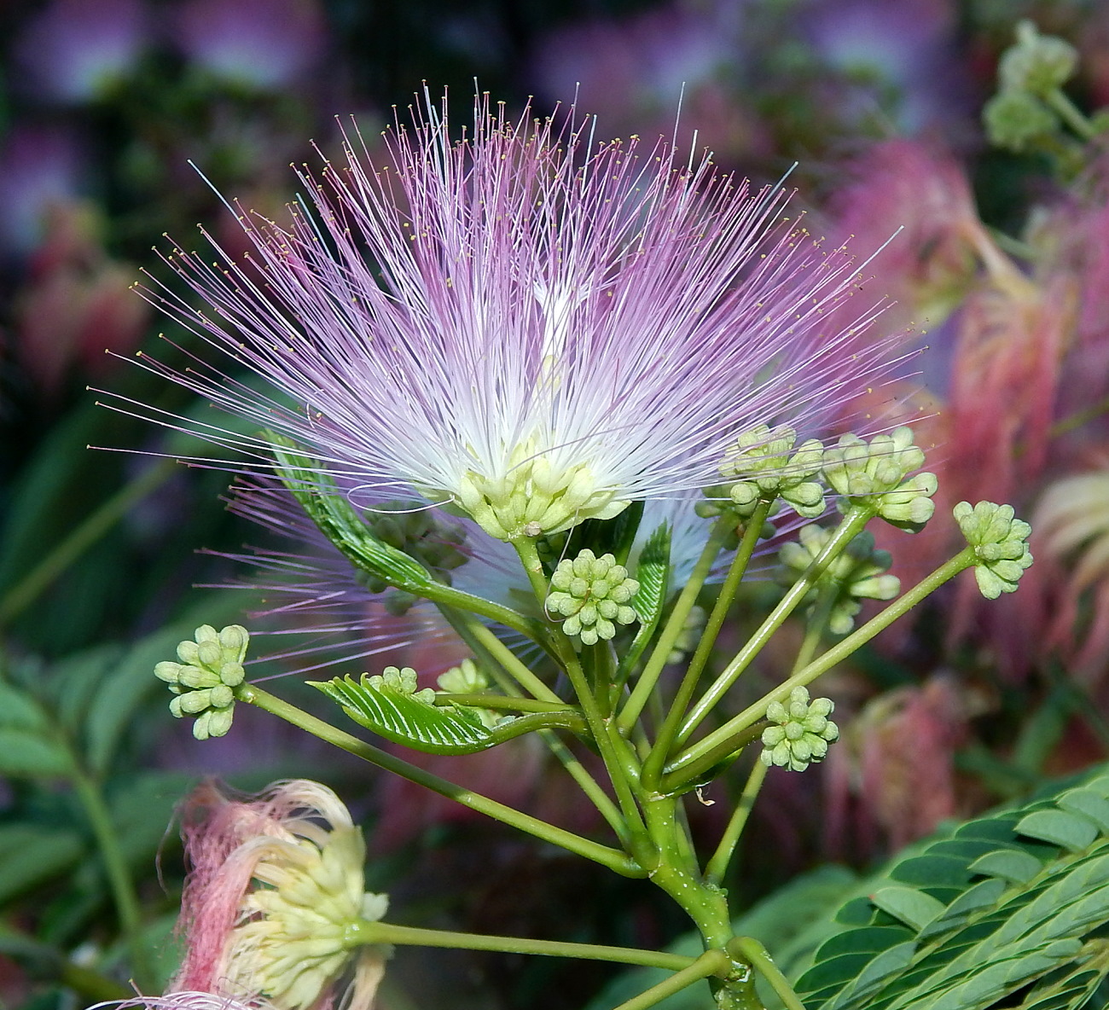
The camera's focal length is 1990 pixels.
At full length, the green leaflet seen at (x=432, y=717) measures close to 0.017 m.
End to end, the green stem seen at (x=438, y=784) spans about 0.028 m.
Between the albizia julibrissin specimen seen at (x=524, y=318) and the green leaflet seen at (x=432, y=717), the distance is 0.029 m.
